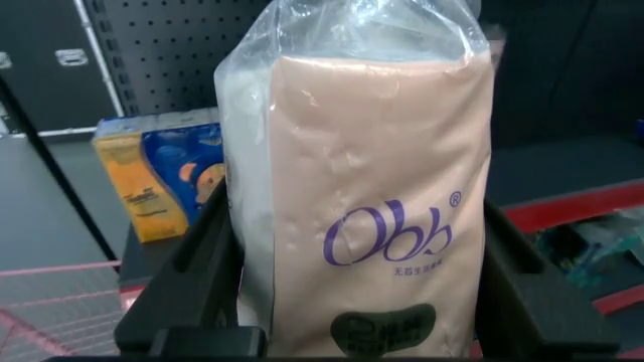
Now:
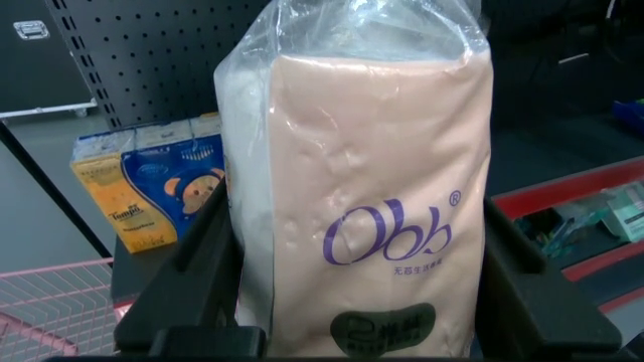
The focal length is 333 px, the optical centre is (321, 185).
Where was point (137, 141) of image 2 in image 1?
[157, 123]
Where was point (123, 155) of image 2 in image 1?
[143, 135]
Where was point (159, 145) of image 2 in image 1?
[179, 127]
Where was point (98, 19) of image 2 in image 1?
[132, 23]
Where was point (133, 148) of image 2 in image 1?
[153, 129]
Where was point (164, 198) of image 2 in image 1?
[179, 184]
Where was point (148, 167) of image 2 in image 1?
[166, 149]
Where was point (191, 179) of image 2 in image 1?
[207, 166]
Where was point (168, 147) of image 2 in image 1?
[187, 130]
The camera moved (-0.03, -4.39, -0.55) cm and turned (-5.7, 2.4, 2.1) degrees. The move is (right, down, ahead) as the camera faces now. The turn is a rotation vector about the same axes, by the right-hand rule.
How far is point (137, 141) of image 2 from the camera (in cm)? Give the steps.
Match in image 1: (157, 123)
Lens distortion: small
With the camera's turn undone = (157, 123) rotated by (5.7, -2.4, -2.1) degrees = (132, 93)
Shift in y = 93 - 141 = -48 px
Pixels from centre = 93 - 185 = -92 px
Depth = (focal length · move down - pixels from centre · move ahead) / shift = (333 · (-4.39) - (-92) · (-0.55)) / (-48) = (-1461.87 - 50.6) / (-48) = -1512.47 / (-48) = 31.5 cm
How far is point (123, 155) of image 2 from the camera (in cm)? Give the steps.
Match in image 1: (143, 135)
Lens distortion: small
With the camera's turn undone = (143, 135) rotated by (5.7, -2.4, -2.1) degrees = (118, 106)
Shift in y = 106 - 155 = -49 px
Pixels from centre = 106 - 185 = -79 px
Depth = (focal length · move down - pixels from centre · move ahead) / shift = (333 · (-4.39) - (-79) · (-0.55)) / (-49) = (-1461.87 - 43.45) / (-49) = -1505.32 / (-49) = 30.7 cm
